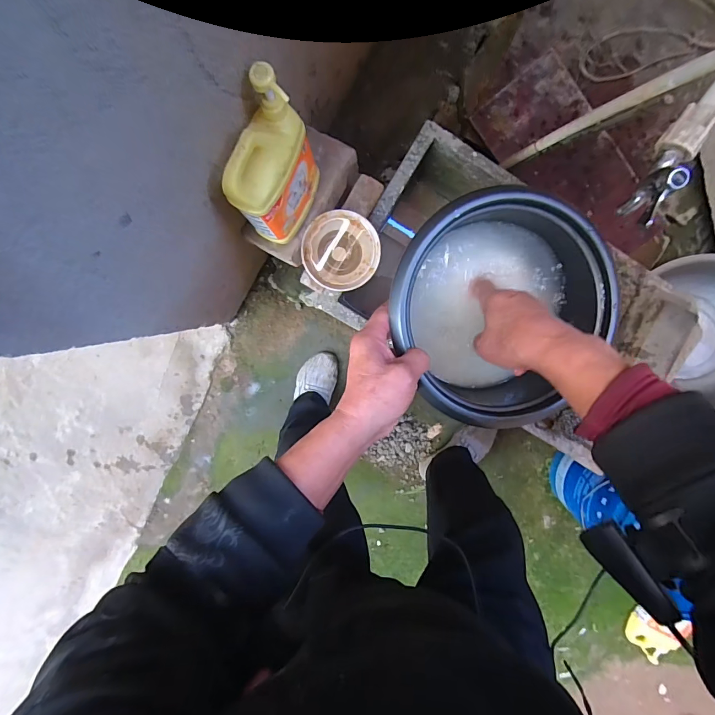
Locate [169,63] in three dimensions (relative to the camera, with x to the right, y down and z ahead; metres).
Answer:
(-0.155, -0.243, 0.318)

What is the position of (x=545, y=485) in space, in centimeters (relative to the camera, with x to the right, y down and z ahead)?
(50.1, 34.1, 103.0)

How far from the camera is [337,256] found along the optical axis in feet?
2.225

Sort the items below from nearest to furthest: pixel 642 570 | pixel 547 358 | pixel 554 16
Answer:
pixel 642 570 → pixel 547 358 → pixel 554 16

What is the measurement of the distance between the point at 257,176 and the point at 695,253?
104.1cm

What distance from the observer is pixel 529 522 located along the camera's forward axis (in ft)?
3.466

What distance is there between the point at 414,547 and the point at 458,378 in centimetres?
81.2

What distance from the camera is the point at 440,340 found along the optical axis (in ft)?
1.521

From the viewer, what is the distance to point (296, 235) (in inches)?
25.90

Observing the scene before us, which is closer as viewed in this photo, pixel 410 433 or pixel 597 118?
pixel 597 118

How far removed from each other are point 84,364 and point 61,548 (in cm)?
53.5

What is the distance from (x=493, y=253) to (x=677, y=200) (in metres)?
0.755

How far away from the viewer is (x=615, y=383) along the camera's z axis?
0.959 feet

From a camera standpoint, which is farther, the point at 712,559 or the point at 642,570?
the point at 642,570

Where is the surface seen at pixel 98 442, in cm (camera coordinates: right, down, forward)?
(-71.3, 23.5, 106.3)

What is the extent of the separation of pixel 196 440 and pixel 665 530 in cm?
106.3

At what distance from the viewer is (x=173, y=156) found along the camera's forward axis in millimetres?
398

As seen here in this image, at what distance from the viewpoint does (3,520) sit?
1.057 metres

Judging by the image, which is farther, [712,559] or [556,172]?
[556,172]

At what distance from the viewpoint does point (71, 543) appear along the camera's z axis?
1095 millimetres

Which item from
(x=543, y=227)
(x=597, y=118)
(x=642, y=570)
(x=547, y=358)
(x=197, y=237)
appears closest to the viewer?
(x=642, y=570)

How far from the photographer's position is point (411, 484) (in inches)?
42.82

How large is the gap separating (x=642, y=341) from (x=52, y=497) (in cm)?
146.6
